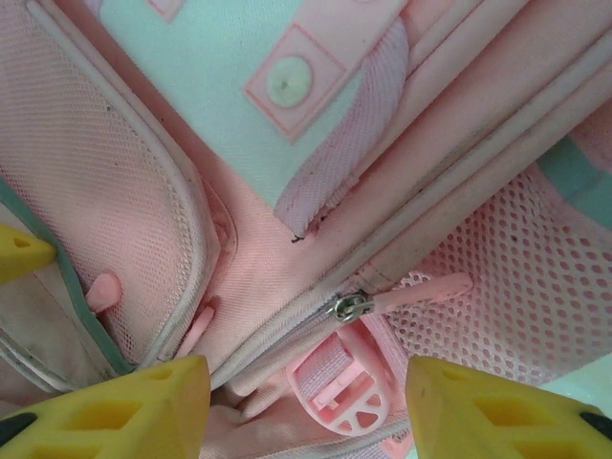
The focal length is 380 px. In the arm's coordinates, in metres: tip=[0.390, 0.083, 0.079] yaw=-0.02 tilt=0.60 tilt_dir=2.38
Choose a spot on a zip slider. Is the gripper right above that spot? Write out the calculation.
Zip slider: at (350, 306)
Going straight down, the gripper lands at: (358, 332)
Gap right in the image ~ 0.003 m
Gap up in the image ~ 0.013 m
Image right, in the arm's axes = (cos(yaw), sin(yaw)) = (cos(-0.02), sin(-0.02)) = (1.000, -0.020)
Image up, in the arm's axes = (-sin(yaw), cos(yaw)) = (0.020, 1.000)
Move = gap right * image right + gap up * image up = 0.003 * (1.000, -0.020) + 0.013 * (0.020, 1.000) = (0.003, 0.013) m
Goal = tip + move = (0.390, 0.083) + (0.003, 0.013) = (0.393, 0.096) m
Length of the move = sqrt(0.003**2 + 0.013**2) = 0.013 m
Lined up (within 0.02 m)? 0.013 < 0.02, so yes
